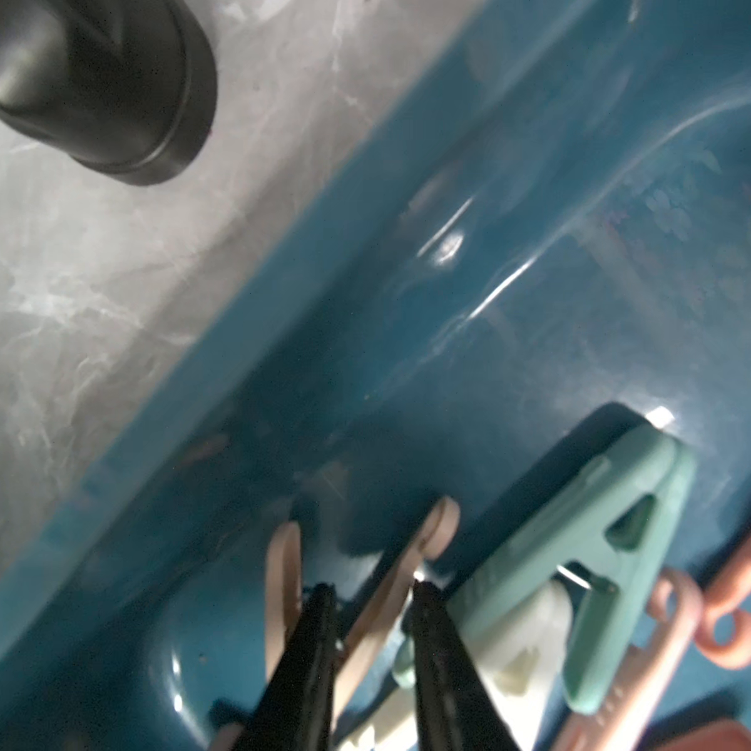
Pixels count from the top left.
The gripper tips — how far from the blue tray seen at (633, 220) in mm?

about 94 millimeters

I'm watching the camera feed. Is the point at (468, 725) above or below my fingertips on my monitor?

below

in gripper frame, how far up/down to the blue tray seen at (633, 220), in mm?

75 millimeters up

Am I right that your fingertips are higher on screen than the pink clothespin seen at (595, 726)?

yes

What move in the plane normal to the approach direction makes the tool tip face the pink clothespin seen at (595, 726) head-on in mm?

50 millimeters to the right and 19 millimeters down

